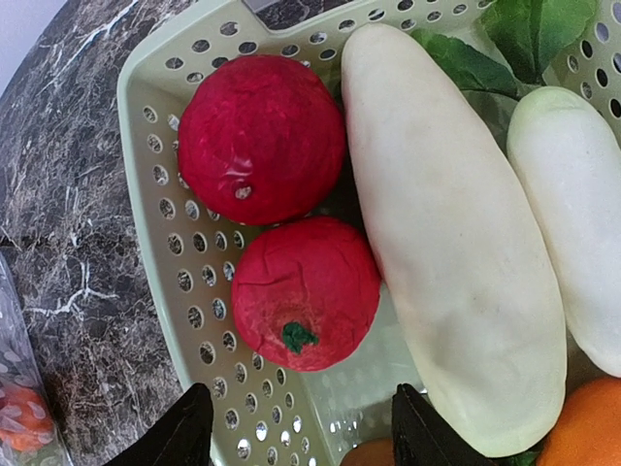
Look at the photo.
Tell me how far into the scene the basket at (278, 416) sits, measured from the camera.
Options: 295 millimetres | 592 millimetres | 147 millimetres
147 millimetres
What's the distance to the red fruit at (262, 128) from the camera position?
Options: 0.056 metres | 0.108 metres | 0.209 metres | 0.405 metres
0.108 metres
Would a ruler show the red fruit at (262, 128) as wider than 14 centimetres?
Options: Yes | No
No
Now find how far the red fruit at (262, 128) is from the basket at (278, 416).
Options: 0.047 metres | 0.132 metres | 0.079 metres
0.132 metres
